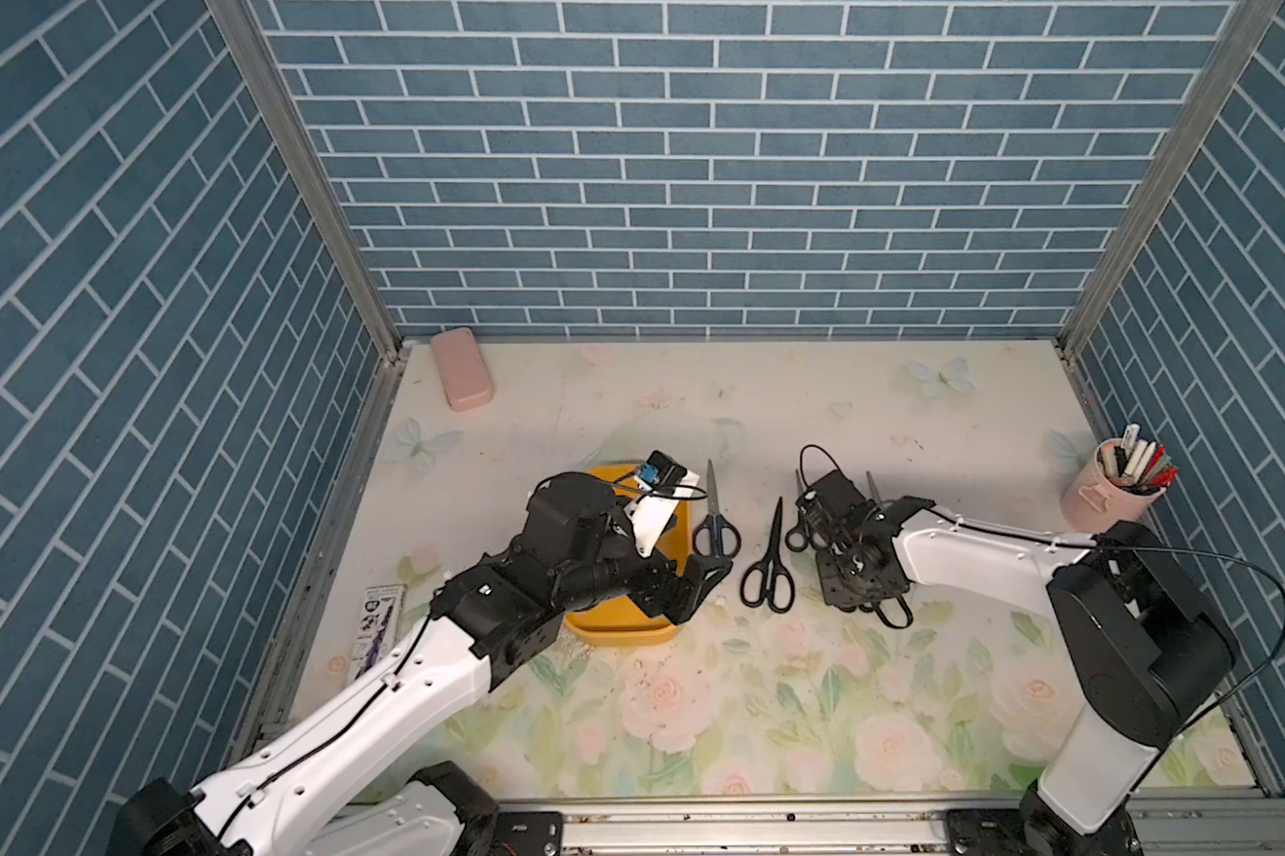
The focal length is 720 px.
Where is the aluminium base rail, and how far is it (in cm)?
(1204, 850), 77.7 cm
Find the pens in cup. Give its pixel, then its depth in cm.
(1135, 463), 95.7 cm
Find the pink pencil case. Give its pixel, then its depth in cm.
(466, 380), 116.5 cm
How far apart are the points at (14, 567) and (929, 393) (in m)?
1.114
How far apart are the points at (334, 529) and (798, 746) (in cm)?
70.7
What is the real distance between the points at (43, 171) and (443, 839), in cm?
66.4
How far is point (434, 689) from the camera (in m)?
0.497
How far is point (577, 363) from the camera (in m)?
1.213
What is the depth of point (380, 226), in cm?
109.0
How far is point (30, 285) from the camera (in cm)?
59.1
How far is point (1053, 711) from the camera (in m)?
0.852
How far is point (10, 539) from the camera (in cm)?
57.6
